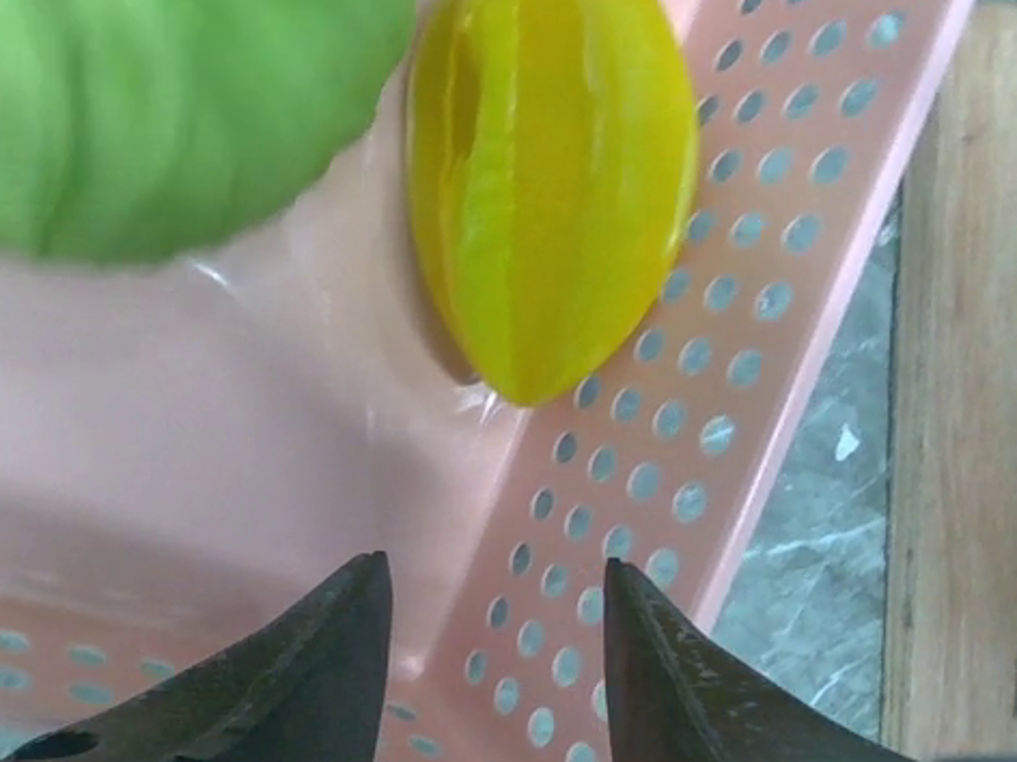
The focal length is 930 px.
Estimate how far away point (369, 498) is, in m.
0.23
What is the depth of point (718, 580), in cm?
17.9
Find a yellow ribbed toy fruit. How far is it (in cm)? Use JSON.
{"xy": [552, 97], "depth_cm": 17.7}
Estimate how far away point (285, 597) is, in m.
0.22
